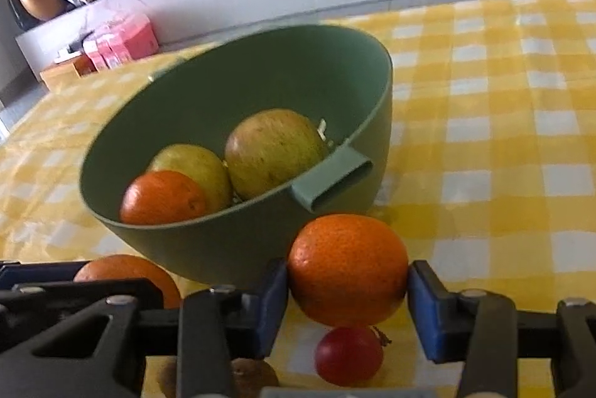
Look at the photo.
Measure the width of the mandarin located at (347, 264) from the image.

3.6 centimeters

Quick one: depth of the mandarin located at (347, 264)?

13.4 centimeters

The pear located at (274, 145) is how far from the camera?

25.8 centimeters

i need the depth for the bowl

32.6 centimeters

